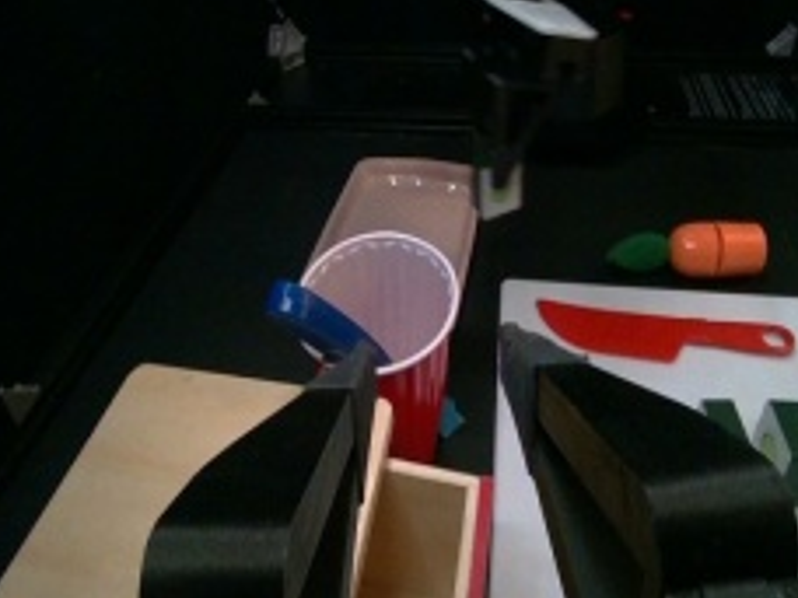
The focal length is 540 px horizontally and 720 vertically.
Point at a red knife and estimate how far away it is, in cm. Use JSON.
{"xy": [663, 333], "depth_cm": 42.3}
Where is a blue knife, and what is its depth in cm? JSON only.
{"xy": [320, 323], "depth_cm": 24.4}
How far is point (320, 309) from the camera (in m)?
0.243
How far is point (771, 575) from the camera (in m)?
0.071
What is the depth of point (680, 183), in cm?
55.9
